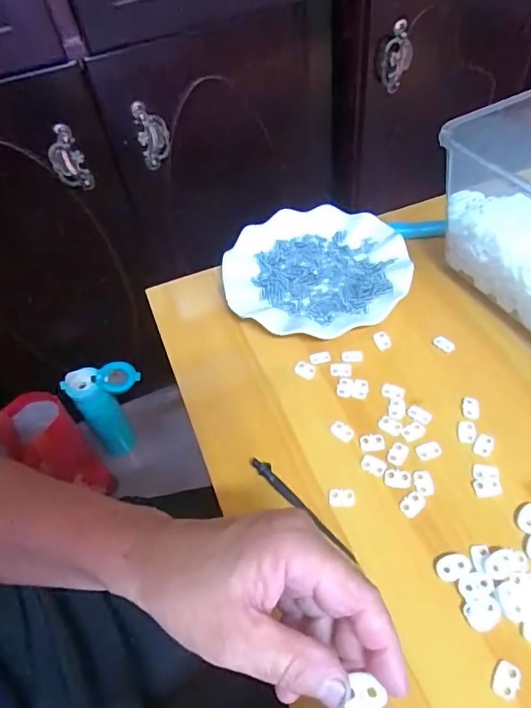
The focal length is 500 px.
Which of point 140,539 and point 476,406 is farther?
point 476,406

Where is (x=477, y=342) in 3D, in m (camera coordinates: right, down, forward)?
(0.195, -0.011, 0.450)

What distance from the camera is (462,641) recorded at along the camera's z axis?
0.983 feet

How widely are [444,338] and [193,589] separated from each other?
0.319m

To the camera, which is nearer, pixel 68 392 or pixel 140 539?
pixel 140 539

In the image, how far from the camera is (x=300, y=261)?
525mm

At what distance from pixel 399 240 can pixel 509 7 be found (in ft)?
1.563

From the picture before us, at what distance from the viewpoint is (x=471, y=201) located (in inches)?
17.89

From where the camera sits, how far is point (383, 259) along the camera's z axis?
1.656 feet

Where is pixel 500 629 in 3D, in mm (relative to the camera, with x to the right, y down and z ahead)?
(145, 170, 299)

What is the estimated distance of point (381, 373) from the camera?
43.2 centimetres

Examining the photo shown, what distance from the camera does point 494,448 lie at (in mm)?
377

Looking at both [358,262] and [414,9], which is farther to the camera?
[414,9]

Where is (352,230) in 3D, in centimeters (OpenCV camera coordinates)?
(9.5, -13.5, 53.9)

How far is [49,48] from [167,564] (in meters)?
0.590

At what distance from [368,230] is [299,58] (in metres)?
0.317

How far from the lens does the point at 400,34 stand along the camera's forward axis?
66.1 centimetres

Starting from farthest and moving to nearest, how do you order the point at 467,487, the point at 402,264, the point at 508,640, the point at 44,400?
the point at 44,400 > the point at 402,264 > the point at 467,487 > the point at 508,640

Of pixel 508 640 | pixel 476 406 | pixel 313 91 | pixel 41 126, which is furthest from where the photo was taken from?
pixel 313 91

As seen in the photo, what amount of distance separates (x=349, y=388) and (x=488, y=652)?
0.208 metres

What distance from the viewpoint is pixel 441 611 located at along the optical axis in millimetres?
311

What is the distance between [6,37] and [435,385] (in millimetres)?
570

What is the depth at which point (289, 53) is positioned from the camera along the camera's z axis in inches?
26.63
